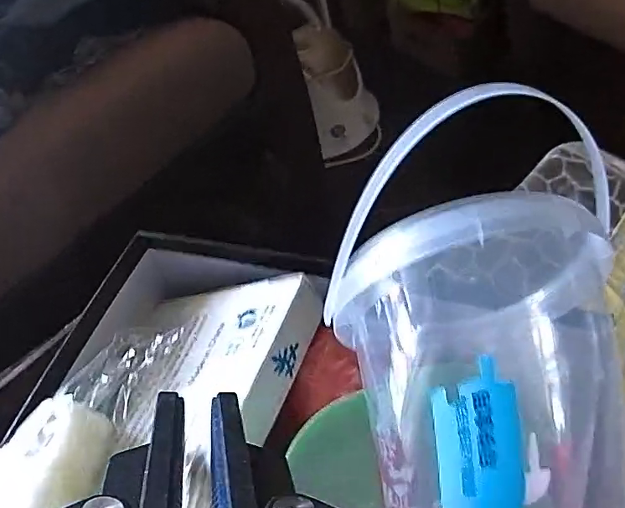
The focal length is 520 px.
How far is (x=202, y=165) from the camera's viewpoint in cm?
75.0

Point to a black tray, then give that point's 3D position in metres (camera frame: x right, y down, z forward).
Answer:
(146, 255), at (-0.100, 0.000, 0.301)

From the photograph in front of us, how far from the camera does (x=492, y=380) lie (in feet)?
0.426

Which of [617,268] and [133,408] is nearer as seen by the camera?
[133,408]

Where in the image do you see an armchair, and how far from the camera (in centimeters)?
(28,204), 57.4 centimeters

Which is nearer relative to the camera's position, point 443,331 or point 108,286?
point 443,331

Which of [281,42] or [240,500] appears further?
[281,42]

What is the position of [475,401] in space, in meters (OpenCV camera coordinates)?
(0.044, 0.037, 0.128)

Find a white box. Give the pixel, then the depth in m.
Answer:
(246, 339), 0.241 m

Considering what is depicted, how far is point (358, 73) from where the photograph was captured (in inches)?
44.05

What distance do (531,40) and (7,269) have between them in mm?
1046

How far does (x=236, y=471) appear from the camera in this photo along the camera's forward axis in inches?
3.44

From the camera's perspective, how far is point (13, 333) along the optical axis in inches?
24.95

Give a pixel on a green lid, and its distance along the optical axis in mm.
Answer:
(334, 456), 189 mm

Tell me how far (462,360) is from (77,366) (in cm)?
21.1

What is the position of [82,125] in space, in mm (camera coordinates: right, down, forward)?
(-289, -170, 606)

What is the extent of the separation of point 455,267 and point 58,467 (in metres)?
0.187

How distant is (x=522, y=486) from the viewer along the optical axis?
119 mm

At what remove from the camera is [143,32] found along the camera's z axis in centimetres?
70.1

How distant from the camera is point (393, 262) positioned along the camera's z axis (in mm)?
150

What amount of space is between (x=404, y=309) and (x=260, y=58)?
2.243ft

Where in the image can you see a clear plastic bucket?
(489, 339)
